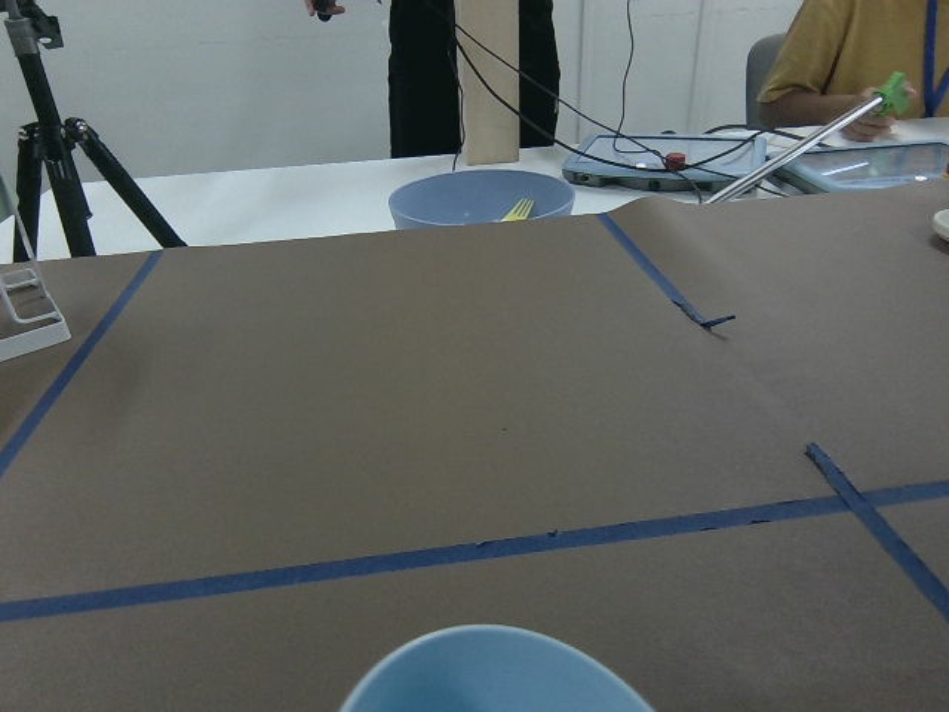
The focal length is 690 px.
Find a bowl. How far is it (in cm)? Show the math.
Position in the image: (463, 196)
Edges: (389, 203), (572, 188)
Span in pixels = sqrt((572 - 389)**2 + (203 - 188)**2) = 184 px
Actual span ~ 19.8 cm
Distance = focal length * actual span / span in pixels = 690 * 19.8 / 184 = 74.2 cm
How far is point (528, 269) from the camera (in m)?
0.538
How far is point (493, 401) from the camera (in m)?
0.382
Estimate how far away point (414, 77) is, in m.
1.423
